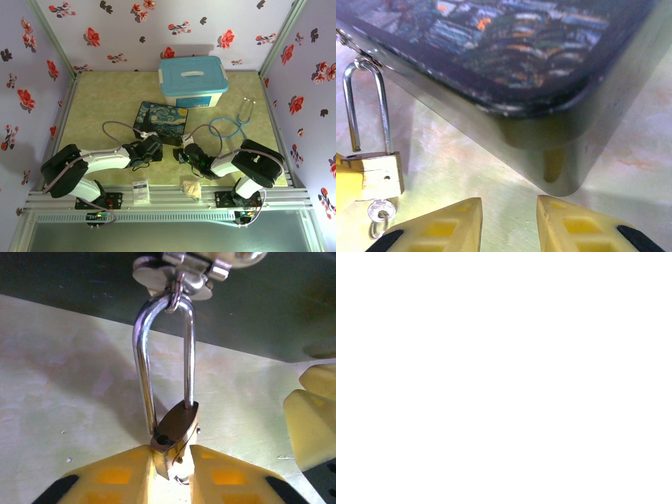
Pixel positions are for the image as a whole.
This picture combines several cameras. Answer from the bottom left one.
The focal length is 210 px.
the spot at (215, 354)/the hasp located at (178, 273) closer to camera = hasp located at (178, 273)
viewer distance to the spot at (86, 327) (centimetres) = 10
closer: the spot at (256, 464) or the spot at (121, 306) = spot at (121, 306)
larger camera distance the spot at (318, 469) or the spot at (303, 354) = spot at (303, 354)
